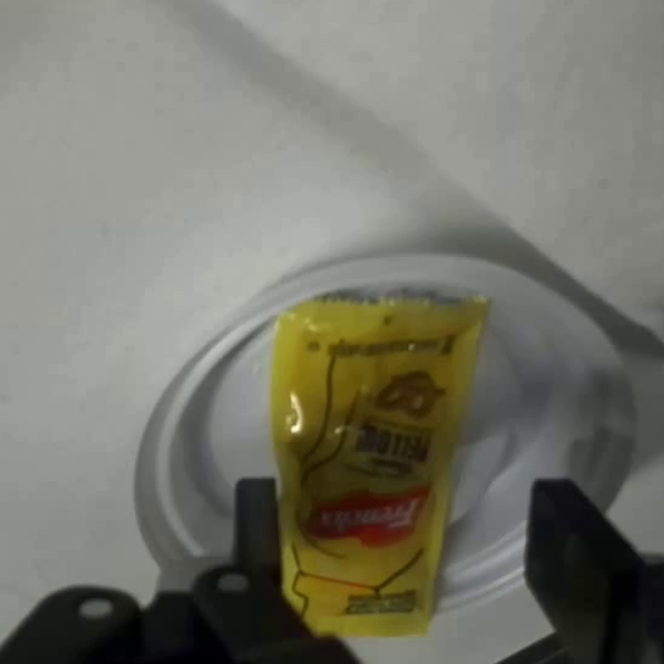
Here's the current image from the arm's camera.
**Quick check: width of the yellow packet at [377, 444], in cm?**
~3.5 centimetres

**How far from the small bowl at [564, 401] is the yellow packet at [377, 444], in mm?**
~41 millimetres

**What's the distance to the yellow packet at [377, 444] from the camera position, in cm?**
~16.8 centimetres

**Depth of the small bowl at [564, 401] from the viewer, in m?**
~0.179 metres

